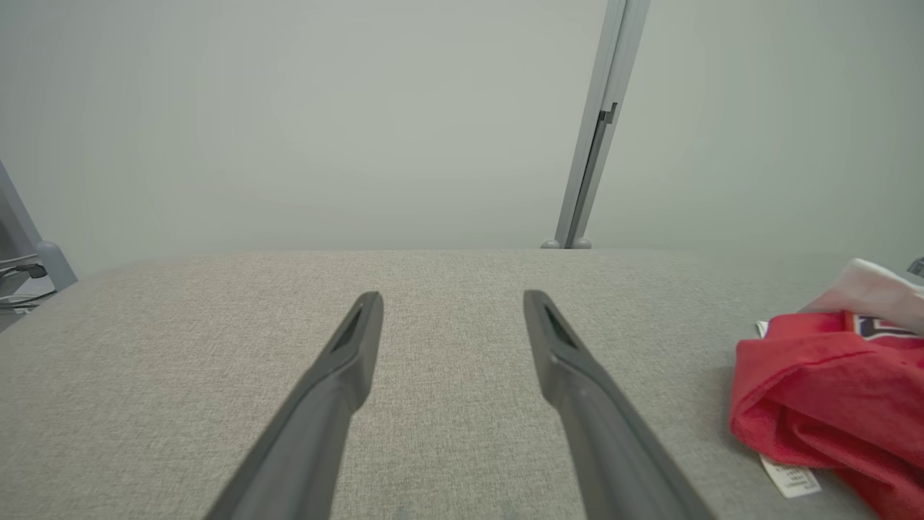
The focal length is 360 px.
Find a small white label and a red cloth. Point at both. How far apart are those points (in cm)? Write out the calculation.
Small white label: pixel (794, 477), depth ≈ 18.3 cm
Red cloth: pixel (829, 381), depth ≈ 16.4 cm
Gap across the image ≈ 5.9 cm
Depth gap = 18.3 − 16.4 = 1.9 cm
Straight-line distance = √(gap across the image² + depth gap²) = √(5.9² + 1.9²) = 6.2 cm
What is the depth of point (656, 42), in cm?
56.1
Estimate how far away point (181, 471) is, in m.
0.174
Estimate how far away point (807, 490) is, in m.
0.178
